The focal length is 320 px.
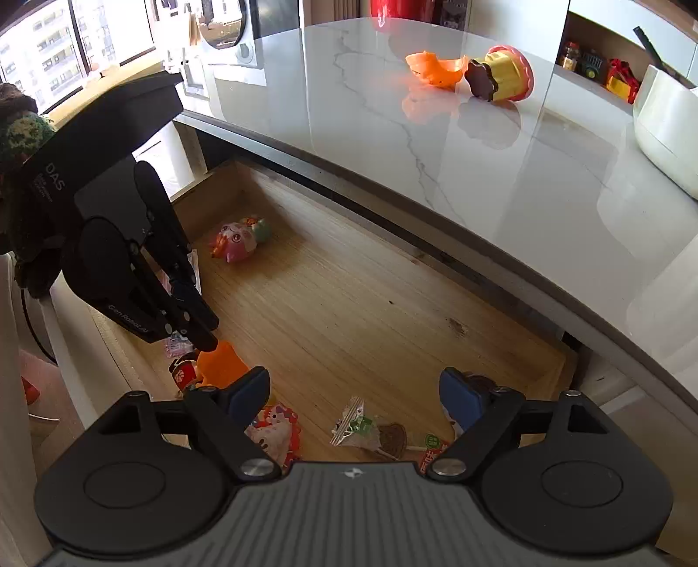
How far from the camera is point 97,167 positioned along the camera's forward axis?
100mm

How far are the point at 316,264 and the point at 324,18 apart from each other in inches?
52.29

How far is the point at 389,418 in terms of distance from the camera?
0.25m

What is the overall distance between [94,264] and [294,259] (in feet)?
0.71

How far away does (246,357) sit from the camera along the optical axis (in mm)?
281

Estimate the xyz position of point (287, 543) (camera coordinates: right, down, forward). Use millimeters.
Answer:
(-10, 37, 38)

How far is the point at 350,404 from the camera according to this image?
0.846ft

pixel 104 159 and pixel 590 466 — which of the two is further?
pixel 104 159

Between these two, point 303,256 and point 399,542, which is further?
point 303,256

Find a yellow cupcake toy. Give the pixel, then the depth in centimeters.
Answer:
(502, 73), 18.9 centimeters

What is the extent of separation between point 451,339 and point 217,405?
0.764 ft

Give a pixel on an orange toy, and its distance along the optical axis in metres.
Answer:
[436, 70], 0.208 metres

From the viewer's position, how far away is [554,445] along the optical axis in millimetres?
55

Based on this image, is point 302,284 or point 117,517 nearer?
point 117,517

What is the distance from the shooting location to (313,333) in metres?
0.29

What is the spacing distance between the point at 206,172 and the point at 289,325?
0.717 feet

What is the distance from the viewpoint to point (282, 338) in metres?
0.29

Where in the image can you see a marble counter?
[436,144]

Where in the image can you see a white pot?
(667, 126)

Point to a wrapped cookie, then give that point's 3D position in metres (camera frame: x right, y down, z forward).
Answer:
(374, 433), at (0.019, 0.107, 0.240)

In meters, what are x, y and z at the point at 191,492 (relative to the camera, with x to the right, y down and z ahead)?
(-0.028, 0.035, 0.045)

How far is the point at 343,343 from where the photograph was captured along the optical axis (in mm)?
288
